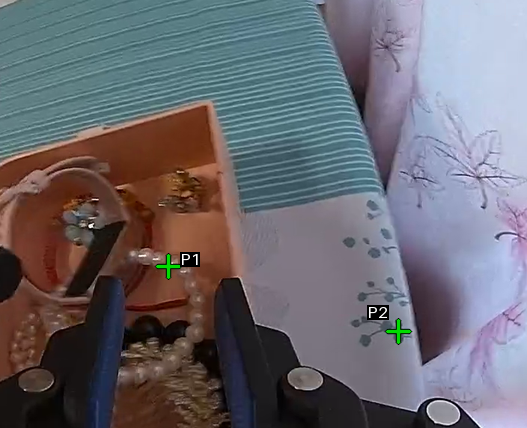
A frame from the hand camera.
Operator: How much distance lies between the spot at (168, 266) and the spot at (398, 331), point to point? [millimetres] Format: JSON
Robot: {"result_mm": 107}
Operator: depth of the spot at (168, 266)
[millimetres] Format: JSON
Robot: {"result_mm": 202}
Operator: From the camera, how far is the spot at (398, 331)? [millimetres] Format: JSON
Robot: {"result_mm": 194}
